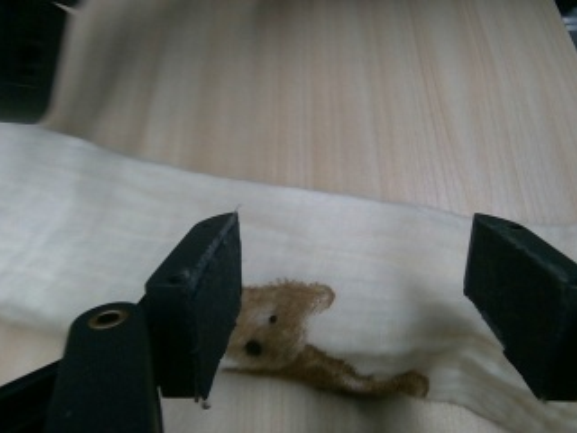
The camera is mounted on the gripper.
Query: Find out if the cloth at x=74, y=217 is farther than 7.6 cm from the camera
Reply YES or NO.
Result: YES
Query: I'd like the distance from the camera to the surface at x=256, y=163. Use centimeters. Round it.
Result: approx. 17 cm
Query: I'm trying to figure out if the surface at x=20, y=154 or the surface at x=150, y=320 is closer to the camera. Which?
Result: the surface at x=150, y=320
